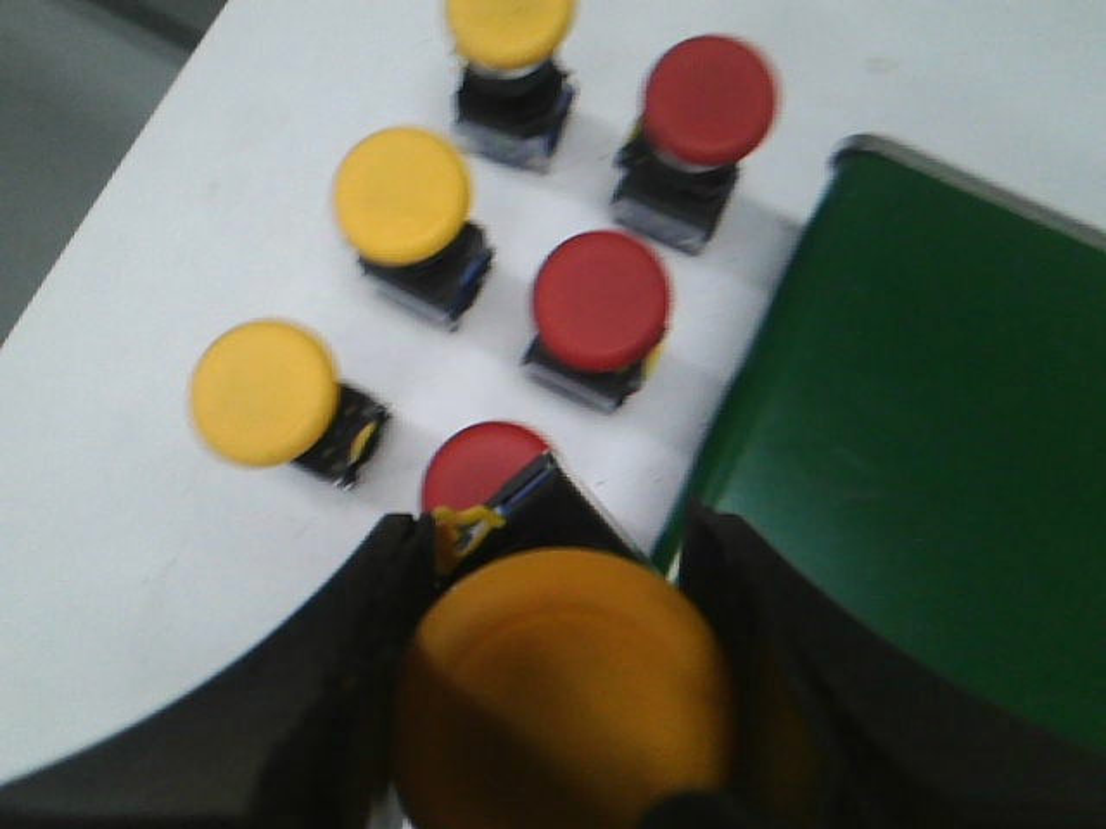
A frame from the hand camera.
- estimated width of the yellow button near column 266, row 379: 37 mm
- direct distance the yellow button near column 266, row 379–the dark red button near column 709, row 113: 139 mm
